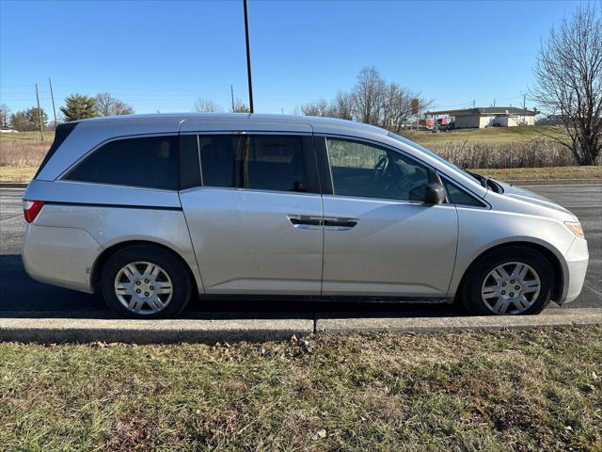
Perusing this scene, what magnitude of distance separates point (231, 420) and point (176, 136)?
2.42m

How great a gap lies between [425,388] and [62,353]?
243 cm

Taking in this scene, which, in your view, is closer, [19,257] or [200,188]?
[200,188]

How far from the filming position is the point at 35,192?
3875mm

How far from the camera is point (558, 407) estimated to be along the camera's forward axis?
2.51 m

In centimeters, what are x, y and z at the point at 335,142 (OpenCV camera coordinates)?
(29, -71, 389)

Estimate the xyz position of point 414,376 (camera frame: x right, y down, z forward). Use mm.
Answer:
(703, 931, 2836)

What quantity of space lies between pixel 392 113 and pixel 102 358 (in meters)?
40.1

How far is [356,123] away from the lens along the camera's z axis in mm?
4176

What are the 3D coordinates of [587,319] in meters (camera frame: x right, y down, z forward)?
(2.28, 0.74, 3.64)

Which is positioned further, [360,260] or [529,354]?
[360,260]

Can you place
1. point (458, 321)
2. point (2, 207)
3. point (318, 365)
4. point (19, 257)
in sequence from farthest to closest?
1. point (2, 207)
2. point (19, 257)
3. point (458, 321)
4. point (318, 365)

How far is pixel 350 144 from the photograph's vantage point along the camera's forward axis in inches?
154

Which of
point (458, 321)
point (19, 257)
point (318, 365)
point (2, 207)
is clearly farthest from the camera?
point (2, 207)

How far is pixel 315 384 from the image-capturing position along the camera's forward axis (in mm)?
2762

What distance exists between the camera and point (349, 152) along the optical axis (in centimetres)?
390

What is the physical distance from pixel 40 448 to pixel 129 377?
0.70 meters

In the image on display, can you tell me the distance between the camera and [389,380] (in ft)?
9.18

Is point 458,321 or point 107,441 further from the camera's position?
point 458,321

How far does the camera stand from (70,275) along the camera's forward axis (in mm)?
3957

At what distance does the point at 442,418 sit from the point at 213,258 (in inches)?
85.2

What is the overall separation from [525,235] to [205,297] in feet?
8.98

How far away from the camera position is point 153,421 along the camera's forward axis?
7.91 ft
